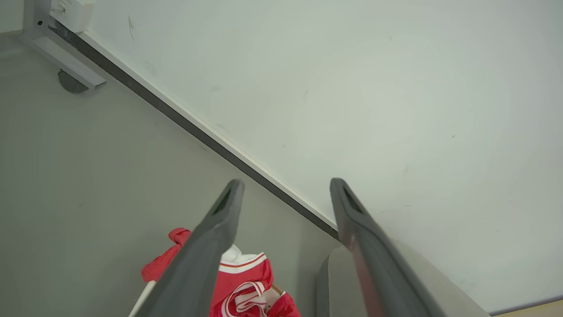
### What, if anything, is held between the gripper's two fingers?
Nothing is held between the gripper's fingers.

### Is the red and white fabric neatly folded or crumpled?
The red and white fabric is crumpled.

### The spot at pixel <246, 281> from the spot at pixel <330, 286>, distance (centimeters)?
32.3

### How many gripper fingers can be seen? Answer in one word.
Two

